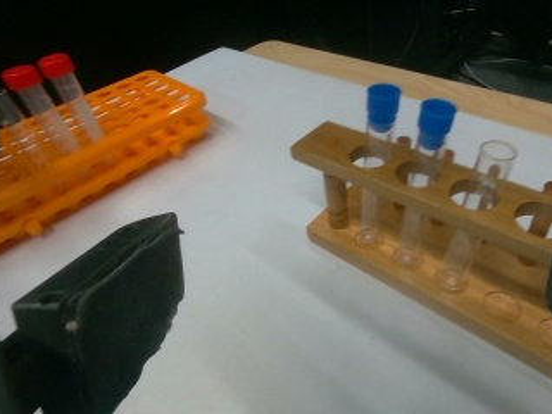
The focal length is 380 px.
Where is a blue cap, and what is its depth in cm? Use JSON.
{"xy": [439, 111], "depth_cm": 16.6}
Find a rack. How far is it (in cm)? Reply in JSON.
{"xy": [499, 309], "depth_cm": 20.9}
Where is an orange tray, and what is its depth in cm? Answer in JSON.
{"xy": [18, 195], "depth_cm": 29.2}
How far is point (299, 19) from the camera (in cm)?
154.2
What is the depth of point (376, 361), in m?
0.210
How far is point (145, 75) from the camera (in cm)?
43.0
